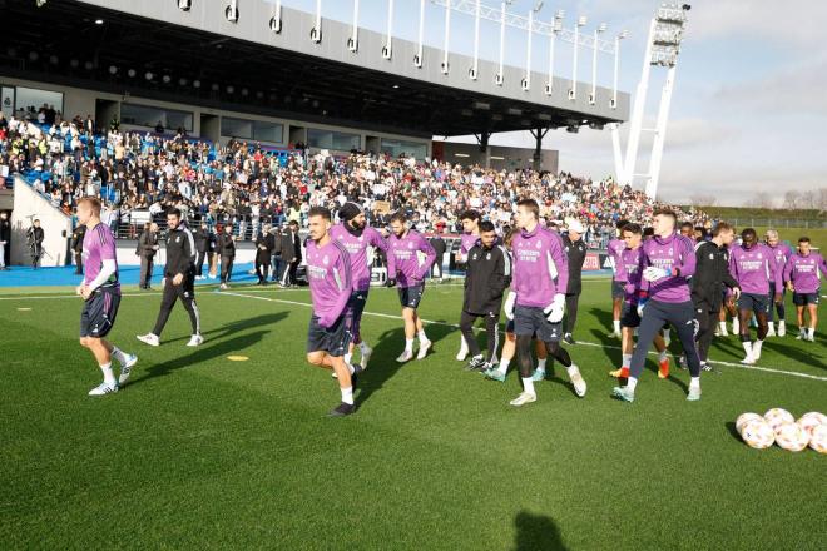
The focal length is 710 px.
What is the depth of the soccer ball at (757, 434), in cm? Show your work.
Edges: (740, 434), (775, 434)
True size: about 31.5 cm
Size in pixels = 775 - 740 = 35 px
Depth = focal length * true size / size in pixels = 710 * 31.5 / 35 = 639.0 cm
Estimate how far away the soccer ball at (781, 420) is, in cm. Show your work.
Edges: (767, 421), (790, 412)
True size: about 22.5 cm
Size in pixels = sqrt((790 - 767)^2 + (421 - 412)^2) = 25 px
Depth = focal length * true size / size in pixels = 710 * 22.5 / 25 = 639.0 cm
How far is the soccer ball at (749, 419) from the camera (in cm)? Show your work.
Edges: (735, 428), (759, 414)
True size: about 26.0 cm
Size in pixels = sqrt((759 - 735)^2 + (428 - 414)^2) = 28 px
Depth = focal length * true size / size in pixels = 710 * 26.0 / 28 = 659.3 cm
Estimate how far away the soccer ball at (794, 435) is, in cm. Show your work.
Edges: (775, 437), (809, 437)
True size: about 29.9 cm
Size in pixels = 809 - 775 = 34 px
Depth = focal length * true size / size in pixels = 710 * 29.9 / 34 = 624.4 cm
